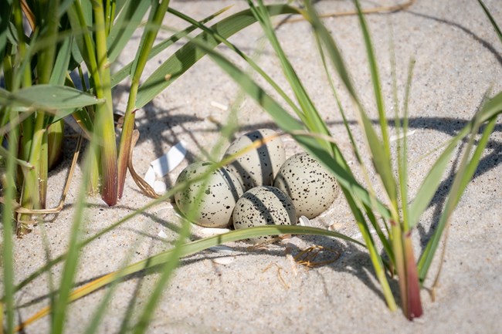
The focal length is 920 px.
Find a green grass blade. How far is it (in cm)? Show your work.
Position in the image: (191, 251)
Opposite edges: (24, 322), (362, 244)
Size in pixels = sqrt((362 - 24)^2 + (322 - 244)^2) = 347 px
True size ≈ 12.5 cm
Distance = focal length * true size / size in pixels = 920 * 12.5 / 347 = 33.1 cm
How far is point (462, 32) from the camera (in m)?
0.483
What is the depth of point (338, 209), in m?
0.416
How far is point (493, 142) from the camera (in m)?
0.404
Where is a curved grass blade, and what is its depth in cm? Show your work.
Position in the image: (456, 193)
Opposite edges: (419, 278), (493, 116)
Size in pixels = sqrt((493 - 419)^2 + (278 - 116)^2) = 178 px
True size ≈ 6.1 cm
Distance = focal length * true size / size in pixels = 920 * 6.1 / 178 = 31.5 cm
